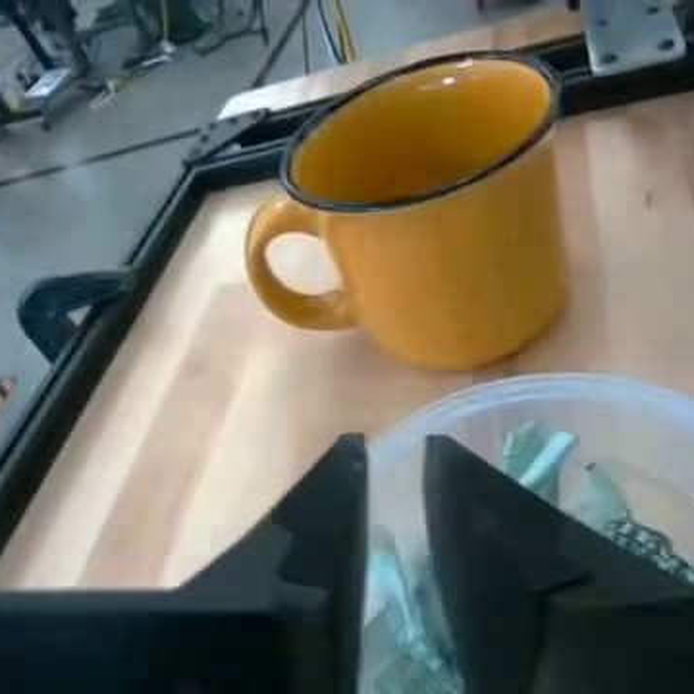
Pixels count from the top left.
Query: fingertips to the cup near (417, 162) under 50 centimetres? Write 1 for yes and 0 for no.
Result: 1
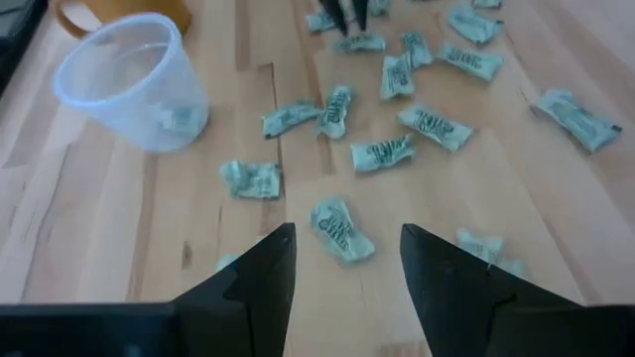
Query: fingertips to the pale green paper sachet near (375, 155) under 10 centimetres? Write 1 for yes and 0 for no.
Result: 0
